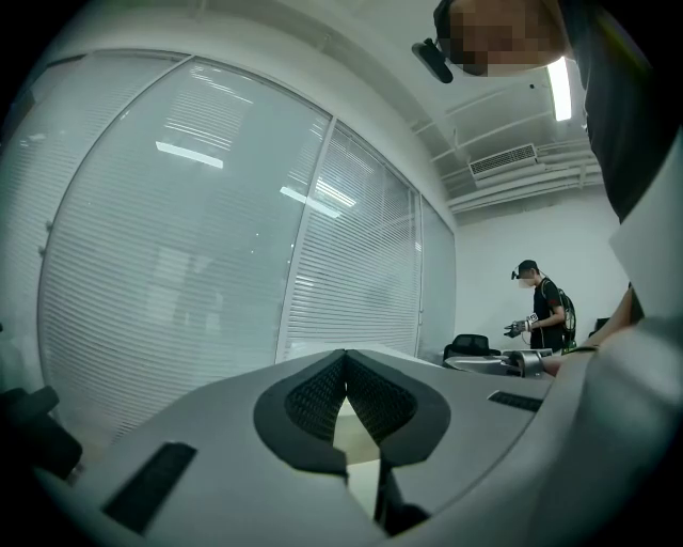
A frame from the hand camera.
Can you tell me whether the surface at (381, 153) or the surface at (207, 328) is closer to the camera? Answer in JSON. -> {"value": "surface at (207, 328)"}
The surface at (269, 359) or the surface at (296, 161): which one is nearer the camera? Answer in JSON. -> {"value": "surface at (269, 359)"}
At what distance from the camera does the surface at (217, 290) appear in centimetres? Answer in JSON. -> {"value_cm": 44.6}
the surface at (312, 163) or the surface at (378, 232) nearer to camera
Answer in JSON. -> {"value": "surface at (312, 163)"}
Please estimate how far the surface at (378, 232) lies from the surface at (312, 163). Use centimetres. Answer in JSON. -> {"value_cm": 53.0}
